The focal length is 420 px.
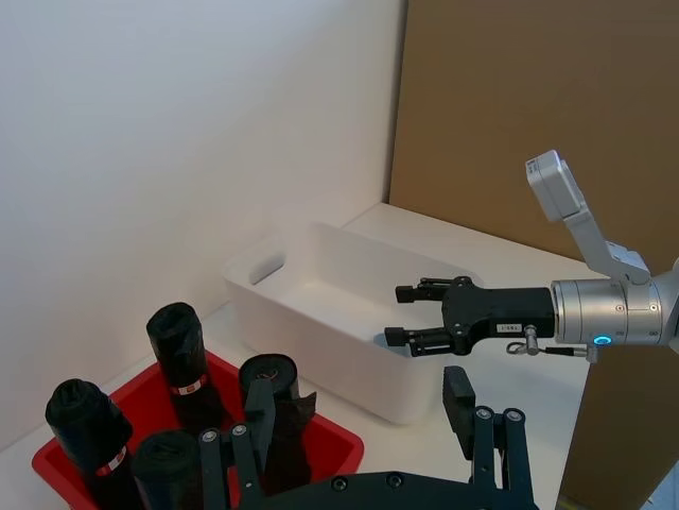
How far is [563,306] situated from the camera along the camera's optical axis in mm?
348

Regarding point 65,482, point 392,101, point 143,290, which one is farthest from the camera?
point 392,101

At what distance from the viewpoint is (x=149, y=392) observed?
435 millimetres

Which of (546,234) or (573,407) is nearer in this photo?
(573,407)

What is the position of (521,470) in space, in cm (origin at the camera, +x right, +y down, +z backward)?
(6.2, 7.6, -14.2)

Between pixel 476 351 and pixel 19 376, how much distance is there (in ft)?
1.78

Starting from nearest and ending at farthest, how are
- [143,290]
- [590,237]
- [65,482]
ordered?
[590,237] < [65,482] < [143,290]

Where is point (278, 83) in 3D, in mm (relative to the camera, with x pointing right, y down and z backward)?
(-90, -238, -599)

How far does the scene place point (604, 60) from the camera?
64.8 centimetres

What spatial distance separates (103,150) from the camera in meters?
0.42

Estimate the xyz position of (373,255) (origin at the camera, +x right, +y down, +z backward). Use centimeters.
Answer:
(4.8, 0.9, -61.9)

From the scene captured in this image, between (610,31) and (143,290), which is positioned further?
(610,31)

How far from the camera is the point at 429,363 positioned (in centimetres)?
40.4

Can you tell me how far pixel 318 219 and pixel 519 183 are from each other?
38.8 centimetres

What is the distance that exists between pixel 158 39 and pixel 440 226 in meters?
0.63

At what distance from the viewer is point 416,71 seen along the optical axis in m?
0.82

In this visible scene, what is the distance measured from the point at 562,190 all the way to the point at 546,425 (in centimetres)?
31.7

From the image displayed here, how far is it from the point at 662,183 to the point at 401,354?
0.57 metres

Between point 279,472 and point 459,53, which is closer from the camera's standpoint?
point 279,472

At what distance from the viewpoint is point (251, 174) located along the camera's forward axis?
0.61m

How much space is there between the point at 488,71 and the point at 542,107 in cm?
11.5

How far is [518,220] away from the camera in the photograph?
822 mm

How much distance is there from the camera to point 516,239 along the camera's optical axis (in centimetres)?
84.0
